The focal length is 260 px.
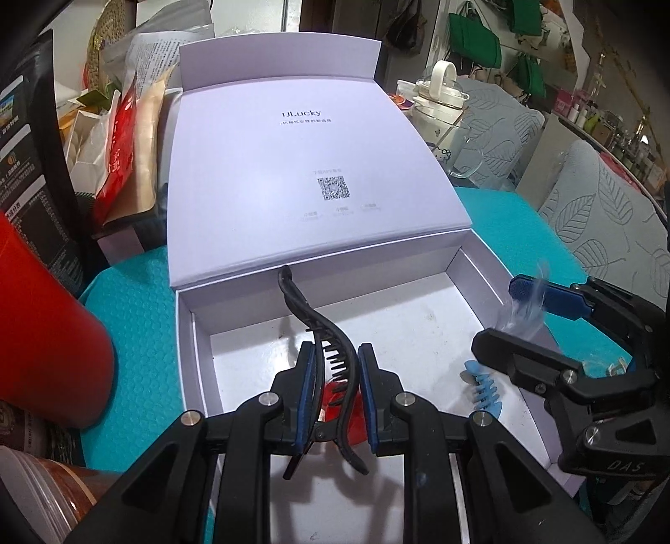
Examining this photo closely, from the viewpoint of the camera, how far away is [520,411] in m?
0.146

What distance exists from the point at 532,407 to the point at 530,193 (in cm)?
169.6

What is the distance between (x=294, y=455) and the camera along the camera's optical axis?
0.214 feet

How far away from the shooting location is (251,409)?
7.2 centimetres

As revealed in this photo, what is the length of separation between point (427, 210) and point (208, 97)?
22.3 centimetres

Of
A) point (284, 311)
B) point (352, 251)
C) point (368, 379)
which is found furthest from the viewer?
point (284, 311)

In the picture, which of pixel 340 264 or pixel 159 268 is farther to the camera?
pixel 159 268

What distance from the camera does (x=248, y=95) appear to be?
182 millimetres

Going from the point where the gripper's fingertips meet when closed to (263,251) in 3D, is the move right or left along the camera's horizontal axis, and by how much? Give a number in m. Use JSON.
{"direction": "left", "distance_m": 0.039}

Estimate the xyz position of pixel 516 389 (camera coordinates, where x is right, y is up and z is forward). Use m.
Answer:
(0.151, -0.087, 0.158)

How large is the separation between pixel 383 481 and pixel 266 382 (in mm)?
98

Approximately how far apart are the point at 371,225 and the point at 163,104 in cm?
23.0

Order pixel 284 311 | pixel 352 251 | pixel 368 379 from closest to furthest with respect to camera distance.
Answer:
1. pixel 368 379
2. pixel 352 251
3. pixel 284 311

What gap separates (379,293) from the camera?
0.662ft

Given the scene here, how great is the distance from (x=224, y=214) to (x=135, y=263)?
124mm

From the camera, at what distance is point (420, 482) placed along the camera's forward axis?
45 mm

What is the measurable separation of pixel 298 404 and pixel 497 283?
175mm

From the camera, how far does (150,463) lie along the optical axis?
4.3 cm

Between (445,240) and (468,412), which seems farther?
(445,240)

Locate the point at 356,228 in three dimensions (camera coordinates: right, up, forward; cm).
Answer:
(1.5, 3.4, 15.6)

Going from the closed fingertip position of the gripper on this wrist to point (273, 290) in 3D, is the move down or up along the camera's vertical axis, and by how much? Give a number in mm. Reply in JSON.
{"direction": "up", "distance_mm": 31}

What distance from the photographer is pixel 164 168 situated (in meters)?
0.179

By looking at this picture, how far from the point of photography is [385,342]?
0.178m

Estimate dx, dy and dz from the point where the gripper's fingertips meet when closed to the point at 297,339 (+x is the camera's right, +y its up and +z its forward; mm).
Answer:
(-24, -4, 42)

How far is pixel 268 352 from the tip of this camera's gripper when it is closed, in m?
0.056

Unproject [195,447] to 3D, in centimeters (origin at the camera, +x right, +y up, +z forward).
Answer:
(-3.9, -4.6, 5.4)

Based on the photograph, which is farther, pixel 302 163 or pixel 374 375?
pixel 302 163
